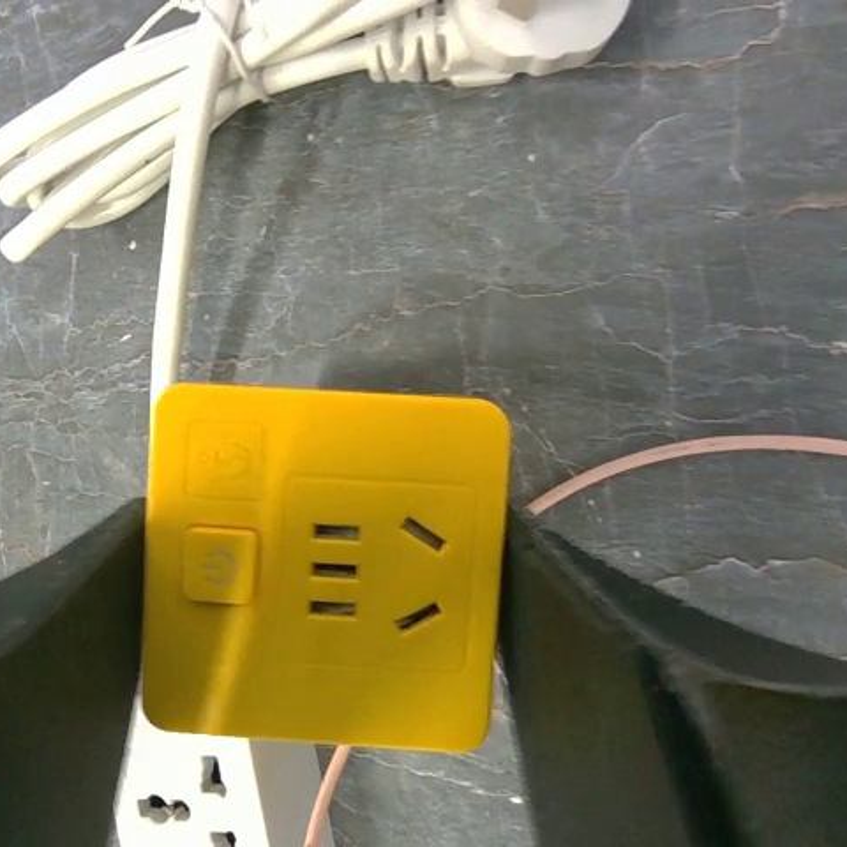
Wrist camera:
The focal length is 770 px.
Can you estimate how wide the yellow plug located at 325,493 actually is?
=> 5.5 cm.
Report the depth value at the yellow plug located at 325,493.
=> 11.7 cm.
